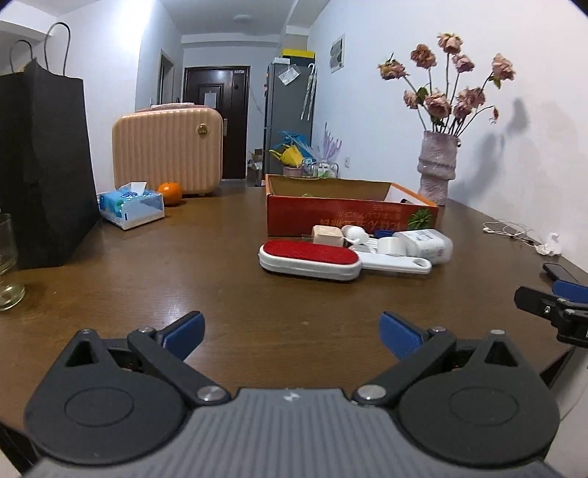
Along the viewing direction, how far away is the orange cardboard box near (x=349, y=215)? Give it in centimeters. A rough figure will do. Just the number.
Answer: 46
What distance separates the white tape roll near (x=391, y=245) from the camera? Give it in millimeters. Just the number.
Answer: 368
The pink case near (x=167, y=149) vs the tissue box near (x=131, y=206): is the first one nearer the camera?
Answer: Nope.
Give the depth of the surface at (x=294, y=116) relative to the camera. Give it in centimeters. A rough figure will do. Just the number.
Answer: 301
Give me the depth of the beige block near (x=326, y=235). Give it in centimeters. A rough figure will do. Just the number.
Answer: 39
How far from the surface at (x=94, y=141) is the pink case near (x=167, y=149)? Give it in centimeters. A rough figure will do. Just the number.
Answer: 255
